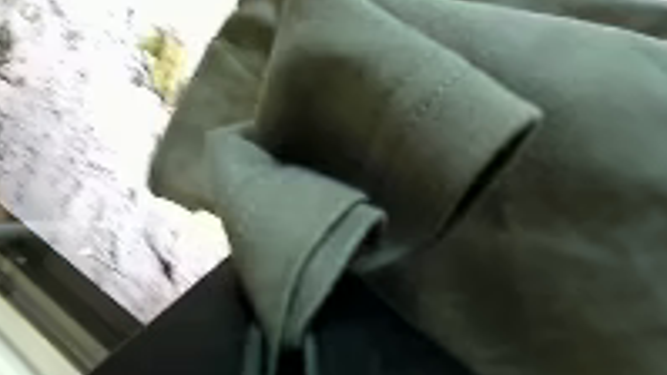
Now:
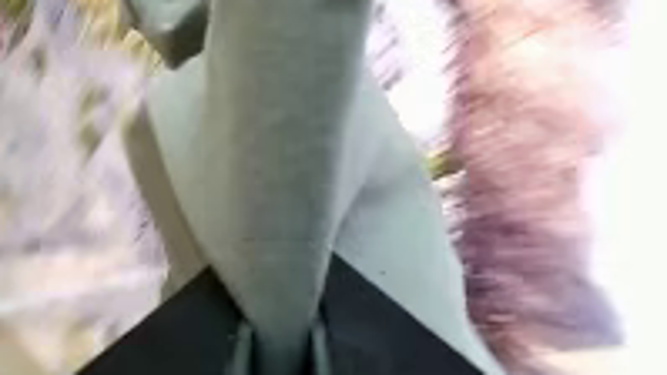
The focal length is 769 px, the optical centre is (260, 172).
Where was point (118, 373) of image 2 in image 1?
on the gripper
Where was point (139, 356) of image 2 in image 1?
on the gripper
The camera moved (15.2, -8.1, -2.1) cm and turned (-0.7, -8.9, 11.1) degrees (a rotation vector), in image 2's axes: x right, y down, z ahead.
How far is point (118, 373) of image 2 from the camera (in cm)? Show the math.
Match in image 1: it moves with the camera, so can't triangulate
Depth by eye ≈ 10.6 cm
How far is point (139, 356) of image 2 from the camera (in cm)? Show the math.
Match in image 1: it moves with the camera, so can't triangulate
Depth by eye ≈ 11.0 cm
